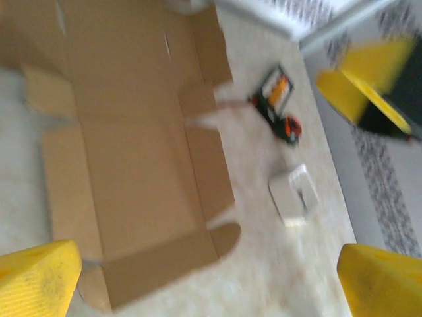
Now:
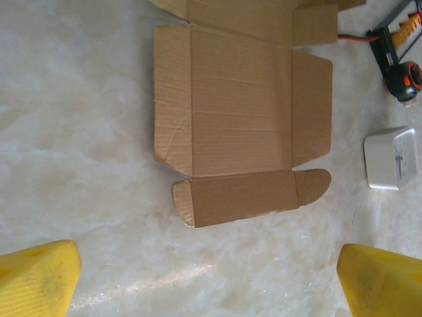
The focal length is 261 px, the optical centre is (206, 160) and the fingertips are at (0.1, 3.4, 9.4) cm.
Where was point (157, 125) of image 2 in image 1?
[55, 219]
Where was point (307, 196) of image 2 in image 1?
[225, 249]
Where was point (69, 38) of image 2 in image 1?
out of view
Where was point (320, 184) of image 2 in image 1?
[232, 235]
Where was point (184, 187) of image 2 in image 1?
[95, 275]
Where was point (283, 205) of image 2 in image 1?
[203, 264]
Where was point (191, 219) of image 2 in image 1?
[107, 306]
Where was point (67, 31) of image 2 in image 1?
out of view
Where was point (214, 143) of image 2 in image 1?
[122, 222]
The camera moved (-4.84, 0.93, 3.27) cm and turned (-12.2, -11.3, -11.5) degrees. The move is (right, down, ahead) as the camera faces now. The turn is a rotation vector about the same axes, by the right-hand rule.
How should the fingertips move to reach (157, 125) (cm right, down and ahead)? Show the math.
Same point in image 1: (55, 219)
Lens distortion: small
With the camera's turn undone = (55, 219) rotated by (12.2, 11.3, 11.5) degrees = (116, 137)
Parallax in x = 116 - 157 = -41 px
Pixels from centre = 116 - 206 = -90 px
Depth = (focal length * move right - pixels from centre * move ahead) / parallax = (261 * (-4.84) - (-90) * 3.27) / (-41) = (-1263.24 - (-294.3)) / (-41) = -968.94 / (-41) = 23.6 cm
Right of the camera = (x - centre x) * depth / focal length = (157 - 206) * 23.6 / 261 = -4.4 cm
Down from the camera = (y - centre y) * depth / focal length = (125 - 160) * 23.6 / 261 = -3.2 cm
Offset = (right, down, depth) - fingertips = (-4.4, -3.2, 23.6) - (0.1, 3.4, 9.4) = (-4.5, -6.6, 14.2) cm
Would the fingertips close on that exact spot? no
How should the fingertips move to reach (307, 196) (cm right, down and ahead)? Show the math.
Same point in image 1: (225, 249)
Lens distortion: small
With the camera's turn undone = (225, 249) rotated by (12.2, 11.3, 11.5) degrees = (263, 199)
Parallax in x = 263 - 307 = -44 px
Pixels from centre = 263 - 206 = 57 px
Depth = (focal length * move right - pixels from centre * move ahead) / parallax = (261 * (-4.84) - 57 * 3.27) / (-44) = (-1263.24 - 186.39) / (-44) = -1449.63 / (-44) = 32.9 cm
Right of the camera = (x - centre x) * depth / focal length = (307 - 206) * 32.9 / 261 = 12.7 cm
Down from the camera = (y - centre y) * depth / focal length = (196 - 160) * 32.9 / 261 = 4.5 cm
Offset = (right, down, depth) - fingertips = (12.7, 4.5, 32.9) - (0.1, 3.4, 9.4) = (12.6, 1.1, 23.5) cm
Would the fingertips close on that exact spot? no
